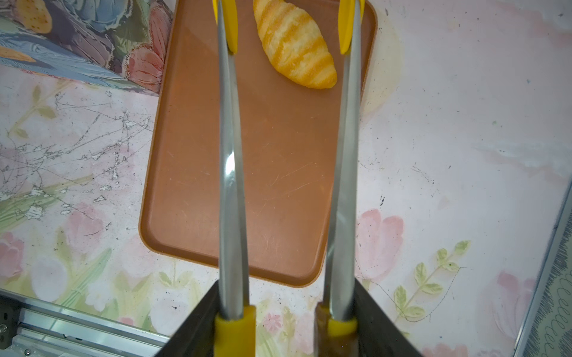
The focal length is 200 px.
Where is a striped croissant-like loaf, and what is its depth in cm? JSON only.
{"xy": [294, 46], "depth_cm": 23.4}
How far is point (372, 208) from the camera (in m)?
0.292
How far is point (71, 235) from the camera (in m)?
0.305
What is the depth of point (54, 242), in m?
0.306
